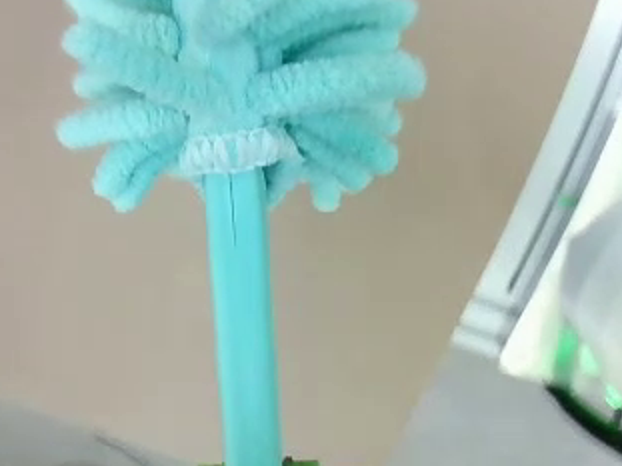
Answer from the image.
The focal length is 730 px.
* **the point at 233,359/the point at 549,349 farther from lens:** the point at 549,349
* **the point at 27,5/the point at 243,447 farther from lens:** the point at 27,5
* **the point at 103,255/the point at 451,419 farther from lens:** the point at 451,419
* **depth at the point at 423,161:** 0.411 m
